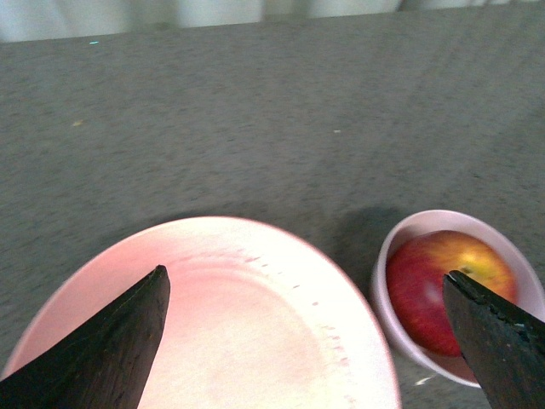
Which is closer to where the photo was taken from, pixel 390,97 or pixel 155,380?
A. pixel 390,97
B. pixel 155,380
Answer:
B.
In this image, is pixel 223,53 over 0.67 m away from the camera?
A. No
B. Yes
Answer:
A.
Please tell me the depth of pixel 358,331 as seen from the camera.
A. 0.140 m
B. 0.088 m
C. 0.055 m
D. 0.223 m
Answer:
D.
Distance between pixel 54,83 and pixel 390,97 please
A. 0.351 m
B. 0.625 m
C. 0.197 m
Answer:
A.
